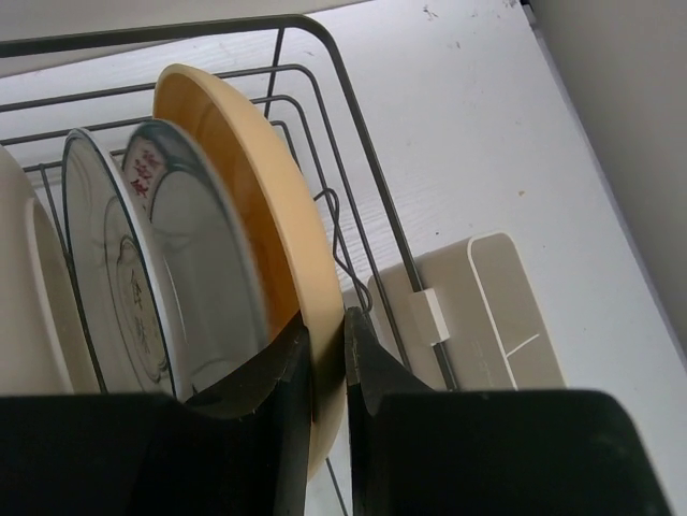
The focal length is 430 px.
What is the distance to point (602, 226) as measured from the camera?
1.394 feet

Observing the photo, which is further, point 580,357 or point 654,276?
point 654,276

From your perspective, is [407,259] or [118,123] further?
[118,123]

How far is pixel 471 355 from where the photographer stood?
0.729 feet

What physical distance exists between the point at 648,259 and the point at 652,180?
88mm

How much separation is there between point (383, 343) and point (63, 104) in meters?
0.30

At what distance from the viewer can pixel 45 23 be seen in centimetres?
27.4

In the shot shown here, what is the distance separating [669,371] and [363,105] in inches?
15.79

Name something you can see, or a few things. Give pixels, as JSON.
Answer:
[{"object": "dark-rimmed plate", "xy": [199, 270]}, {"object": "cream plate", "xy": [16, 324]}, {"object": "cream holder", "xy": [488, 312]}, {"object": "orange plate", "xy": [252, 205]}, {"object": "thin-ringed plate", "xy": [102, 280]}]

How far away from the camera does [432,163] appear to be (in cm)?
38.2

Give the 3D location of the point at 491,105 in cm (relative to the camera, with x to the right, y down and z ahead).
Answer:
(14.1, -15.1, 41.0)

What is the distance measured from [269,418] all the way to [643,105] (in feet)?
1.63

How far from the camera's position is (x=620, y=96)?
1.407 feet

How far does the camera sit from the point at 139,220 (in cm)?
13.4

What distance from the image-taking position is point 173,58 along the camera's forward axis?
0.33m

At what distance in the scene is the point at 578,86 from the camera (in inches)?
18.19

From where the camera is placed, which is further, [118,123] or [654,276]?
[654,276]

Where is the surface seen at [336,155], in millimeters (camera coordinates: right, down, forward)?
(-7, -83, 333)
